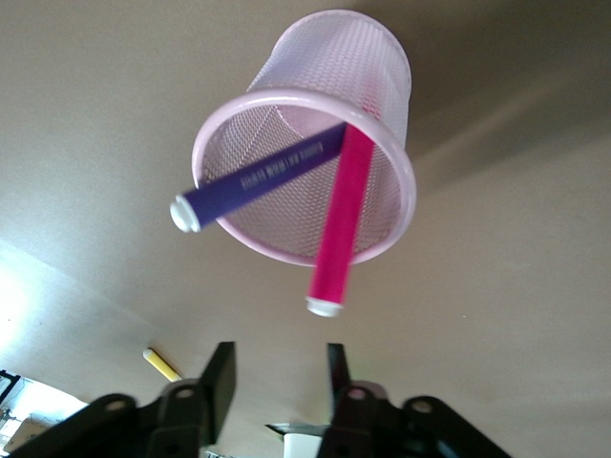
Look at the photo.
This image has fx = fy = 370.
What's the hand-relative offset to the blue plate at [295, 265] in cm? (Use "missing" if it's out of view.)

missing

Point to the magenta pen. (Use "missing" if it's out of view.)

[341, 229]

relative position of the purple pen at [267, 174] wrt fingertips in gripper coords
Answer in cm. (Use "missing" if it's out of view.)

The fingertips need to go 0.5 cm left, 8.4 cm up and 0.4 cm back.

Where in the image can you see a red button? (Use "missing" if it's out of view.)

missing

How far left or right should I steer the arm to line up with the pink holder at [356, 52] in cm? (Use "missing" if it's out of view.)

About 3.1 cm right.

